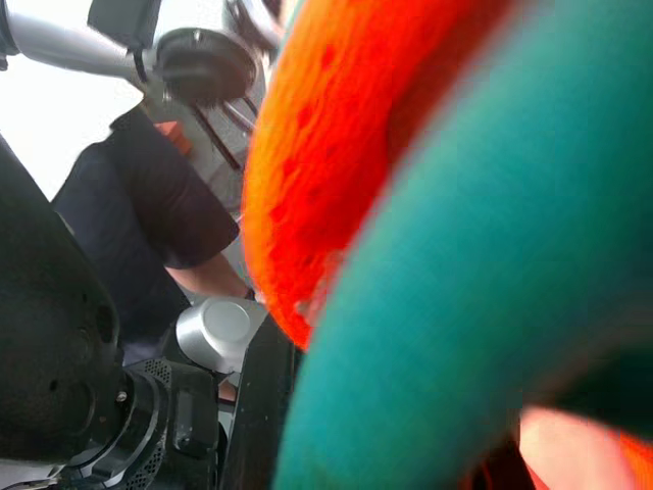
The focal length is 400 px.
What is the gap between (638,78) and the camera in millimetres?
43

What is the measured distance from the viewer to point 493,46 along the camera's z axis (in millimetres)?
50

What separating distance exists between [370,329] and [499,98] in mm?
32

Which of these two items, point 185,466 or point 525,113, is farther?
point 185,466

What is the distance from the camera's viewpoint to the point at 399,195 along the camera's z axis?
5.3 cm

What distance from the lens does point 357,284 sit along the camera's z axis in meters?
0.055

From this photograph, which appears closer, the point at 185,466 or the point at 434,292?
the point at 434,292

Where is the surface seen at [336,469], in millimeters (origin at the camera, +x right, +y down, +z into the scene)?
(2, 31, 56)

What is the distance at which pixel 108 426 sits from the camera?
0.253m

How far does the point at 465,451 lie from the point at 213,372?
0.401 m

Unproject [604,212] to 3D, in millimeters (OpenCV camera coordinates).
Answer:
(33, -4, 46)

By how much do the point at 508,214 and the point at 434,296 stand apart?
0.013m

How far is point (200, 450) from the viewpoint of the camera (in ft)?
0.984

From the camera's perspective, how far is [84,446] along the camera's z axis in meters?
0.226

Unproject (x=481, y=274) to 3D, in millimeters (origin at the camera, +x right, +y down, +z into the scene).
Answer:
(20, 4, 49)

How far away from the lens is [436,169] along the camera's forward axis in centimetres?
5.1

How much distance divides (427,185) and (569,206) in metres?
0.016

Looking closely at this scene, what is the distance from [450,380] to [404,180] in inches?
1.05

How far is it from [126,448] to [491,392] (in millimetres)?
290

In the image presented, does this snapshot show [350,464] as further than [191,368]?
No

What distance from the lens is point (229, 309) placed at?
431 millimetres
